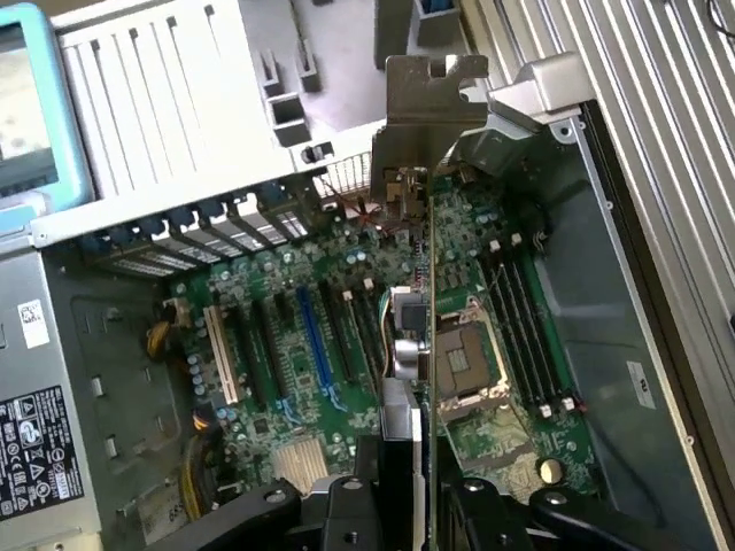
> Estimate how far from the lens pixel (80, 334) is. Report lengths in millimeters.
Estimated at 281 millimeters.
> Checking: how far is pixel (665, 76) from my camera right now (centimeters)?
About 44.4 centimeters.
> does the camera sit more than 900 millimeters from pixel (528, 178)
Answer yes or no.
no
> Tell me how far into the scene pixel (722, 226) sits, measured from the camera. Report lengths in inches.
17.0 inches from the camera.
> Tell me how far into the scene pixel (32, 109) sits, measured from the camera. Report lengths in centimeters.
It's roughly 44.3 centimeters from the lens.
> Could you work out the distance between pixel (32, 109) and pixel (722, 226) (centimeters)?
Around 68.6 centimeters, point to point.
